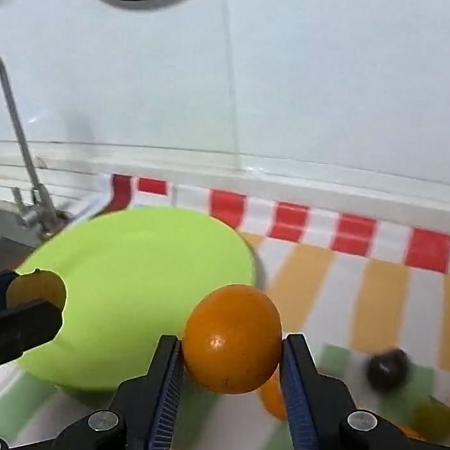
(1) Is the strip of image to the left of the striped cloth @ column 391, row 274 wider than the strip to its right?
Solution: yes
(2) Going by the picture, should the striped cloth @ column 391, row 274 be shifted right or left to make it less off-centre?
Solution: left
